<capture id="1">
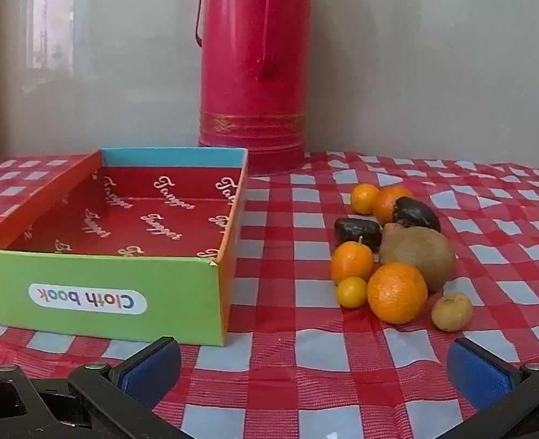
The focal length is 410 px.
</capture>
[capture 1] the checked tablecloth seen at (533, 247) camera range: 0.341m
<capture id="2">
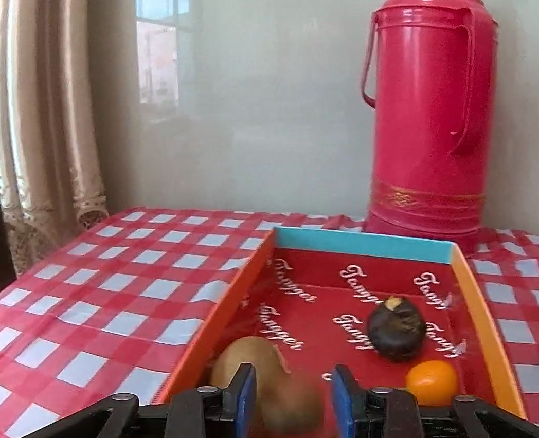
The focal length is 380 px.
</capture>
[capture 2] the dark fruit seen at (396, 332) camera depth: 0.249m
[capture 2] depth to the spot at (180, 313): 0.319m
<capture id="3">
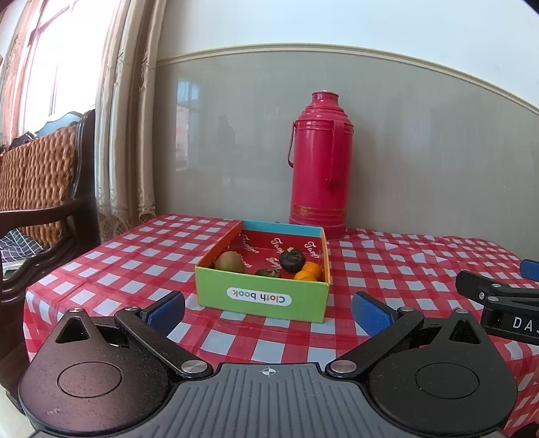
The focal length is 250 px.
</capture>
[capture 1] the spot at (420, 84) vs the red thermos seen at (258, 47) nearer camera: The red thermos seen at (258, 47)
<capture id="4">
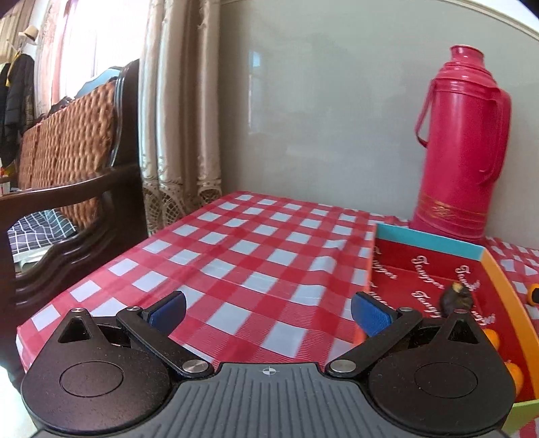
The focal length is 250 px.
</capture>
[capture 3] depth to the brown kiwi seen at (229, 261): 0.345m
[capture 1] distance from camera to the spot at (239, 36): 0.455m
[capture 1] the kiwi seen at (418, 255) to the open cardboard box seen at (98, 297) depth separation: 0.053m
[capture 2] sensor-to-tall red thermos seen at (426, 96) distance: 0.362m
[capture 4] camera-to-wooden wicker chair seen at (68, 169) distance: 0.676m
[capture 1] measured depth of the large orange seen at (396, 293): 0.233m
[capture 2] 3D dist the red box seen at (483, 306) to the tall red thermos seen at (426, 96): 0.239m
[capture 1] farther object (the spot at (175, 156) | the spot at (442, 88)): The spot at (442, 88)
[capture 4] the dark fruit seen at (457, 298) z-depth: 0.201m
